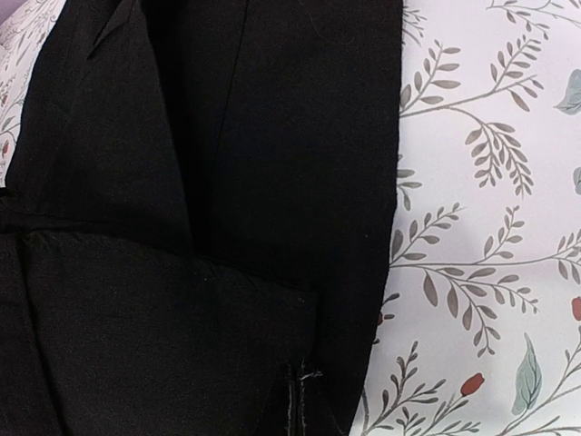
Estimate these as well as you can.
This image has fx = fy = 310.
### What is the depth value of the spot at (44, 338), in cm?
Estimated at 10.3 centimetres.

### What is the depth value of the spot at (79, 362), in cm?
Estimated at 10.2 centimetres.

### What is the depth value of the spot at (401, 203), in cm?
Estimated at 10.0 centimetres.

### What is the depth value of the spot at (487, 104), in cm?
Estimated at 9.5 centimetres.

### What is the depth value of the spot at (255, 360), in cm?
Estimated at 9.8 centimetres.

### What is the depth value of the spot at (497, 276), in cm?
Estimated at 8.8 centimetres.

